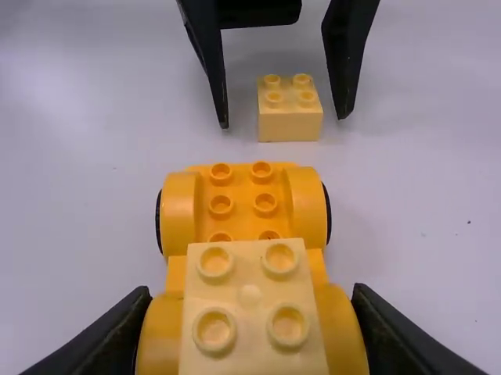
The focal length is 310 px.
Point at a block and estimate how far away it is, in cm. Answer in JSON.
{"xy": [291, 112], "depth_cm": 15.3}
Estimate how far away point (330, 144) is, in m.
0.167
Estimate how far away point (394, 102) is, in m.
0.190
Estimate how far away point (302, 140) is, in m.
0.167
